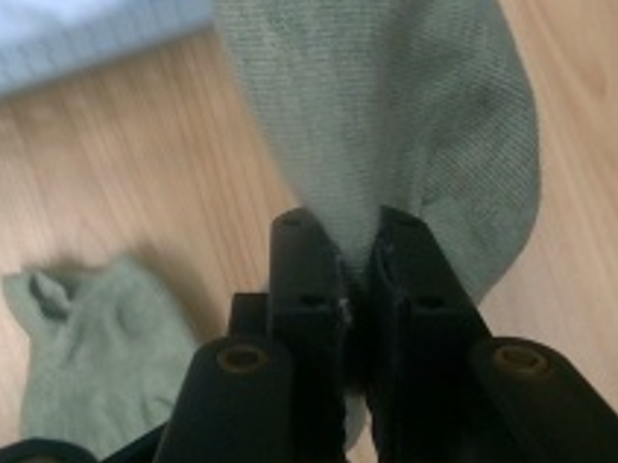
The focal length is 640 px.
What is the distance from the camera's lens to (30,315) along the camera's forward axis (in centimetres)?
22.4

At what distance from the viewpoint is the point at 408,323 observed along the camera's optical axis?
0.251 ft

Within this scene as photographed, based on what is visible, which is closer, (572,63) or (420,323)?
(420,323)

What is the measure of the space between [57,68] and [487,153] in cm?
12.1

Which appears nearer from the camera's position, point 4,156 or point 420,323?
point 420,323

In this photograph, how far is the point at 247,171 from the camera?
0.257 m

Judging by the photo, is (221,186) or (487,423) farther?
(221,186)

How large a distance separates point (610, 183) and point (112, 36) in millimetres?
220

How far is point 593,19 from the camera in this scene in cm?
27.9

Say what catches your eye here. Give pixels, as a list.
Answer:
- green sock [393,86]

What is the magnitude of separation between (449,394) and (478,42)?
4.5cm

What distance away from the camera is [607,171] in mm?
283

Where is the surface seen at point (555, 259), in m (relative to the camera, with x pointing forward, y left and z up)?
(0.280, -0.106, -0.012)

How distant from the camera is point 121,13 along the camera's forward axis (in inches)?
6.54

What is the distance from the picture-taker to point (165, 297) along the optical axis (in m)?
0.233

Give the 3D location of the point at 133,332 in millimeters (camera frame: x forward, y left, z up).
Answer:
(234, 65, -38)

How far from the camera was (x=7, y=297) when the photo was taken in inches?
8.97

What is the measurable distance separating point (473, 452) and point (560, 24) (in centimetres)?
25.0
